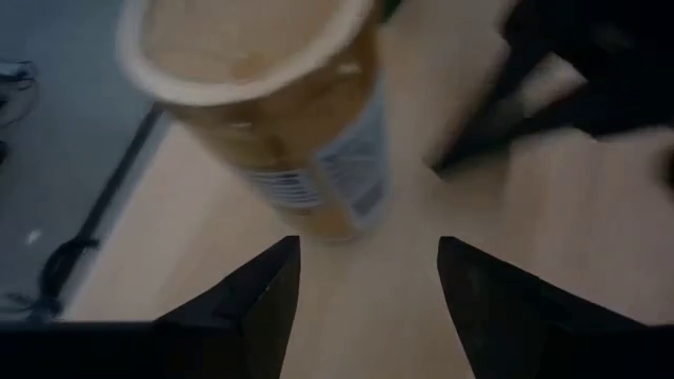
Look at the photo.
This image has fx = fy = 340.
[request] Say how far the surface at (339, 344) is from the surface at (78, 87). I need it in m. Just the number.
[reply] 2.086
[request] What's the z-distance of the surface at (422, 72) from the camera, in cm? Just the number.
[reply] 18.8
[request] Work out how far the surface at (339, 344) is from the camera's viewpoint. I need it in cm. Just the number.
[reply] 14.3
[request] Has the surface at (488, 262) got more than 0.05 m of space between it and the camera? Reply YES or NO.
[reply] YES
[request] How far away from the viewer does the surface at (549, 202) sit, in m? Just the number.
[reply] 0.291
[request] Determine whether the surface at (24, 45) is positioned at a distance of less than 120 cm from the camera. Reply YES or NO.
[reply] NO
